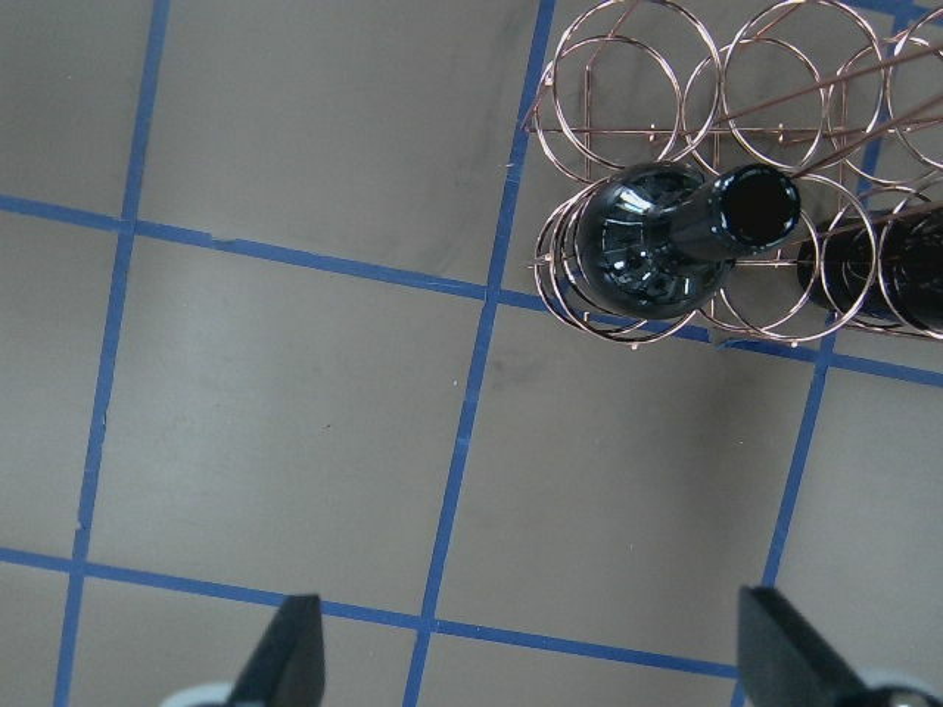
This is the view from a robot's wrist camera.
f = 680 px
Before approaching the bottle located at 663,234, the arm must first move six centimetres right and ten centimetres up.
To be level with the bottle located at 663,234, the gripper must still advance twelve centimetres.
